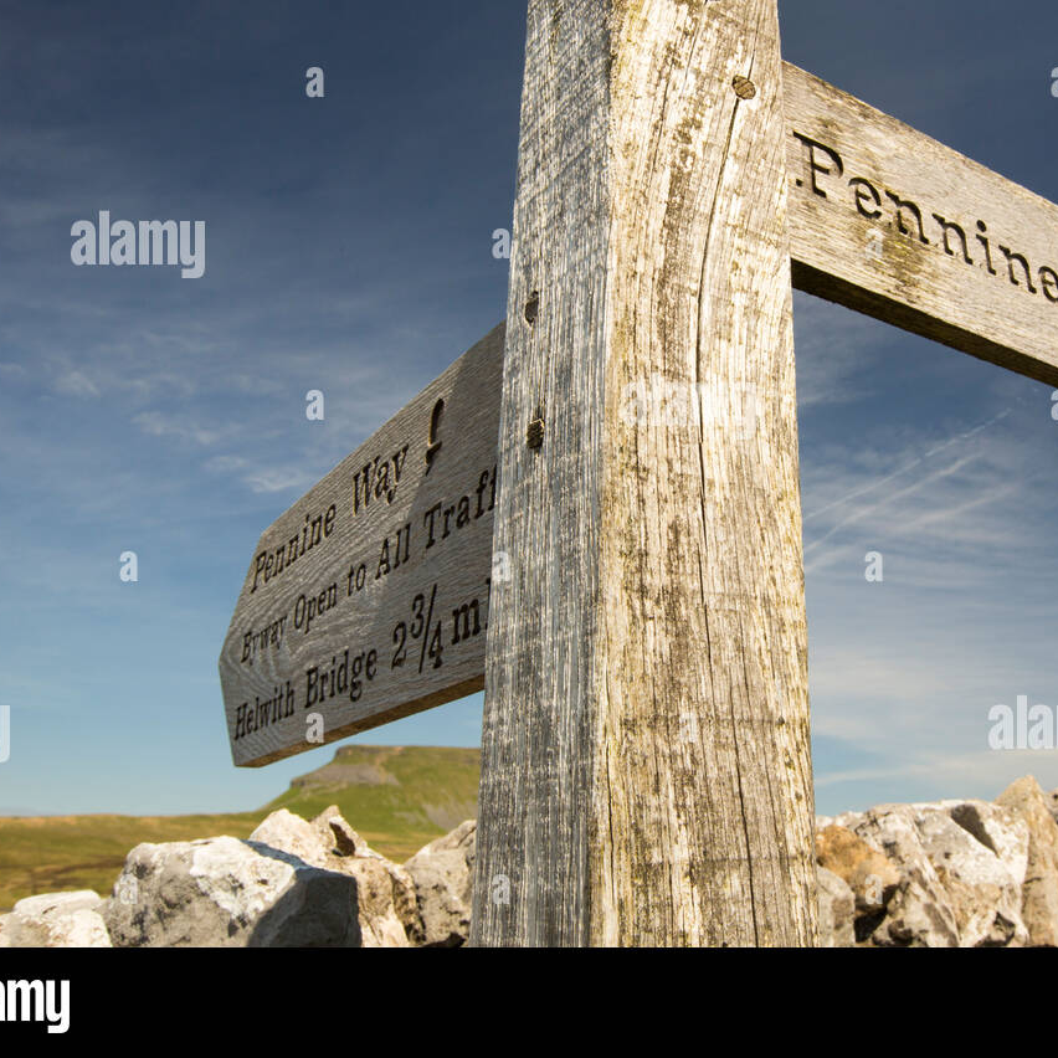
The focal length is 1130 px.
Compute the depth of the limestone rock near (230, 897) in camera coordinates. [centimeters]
143
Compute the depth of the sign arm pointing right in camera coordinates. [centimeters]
103
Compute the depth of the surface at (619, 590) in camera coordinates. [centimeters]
65
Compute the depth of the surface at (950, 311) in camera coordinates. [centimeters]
97
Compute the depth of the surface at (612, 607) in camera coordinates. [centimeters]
64
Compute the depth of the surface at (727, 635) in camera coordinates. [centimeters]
68
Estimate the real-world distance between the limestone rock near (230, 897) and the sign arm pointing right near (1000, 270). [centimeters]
120
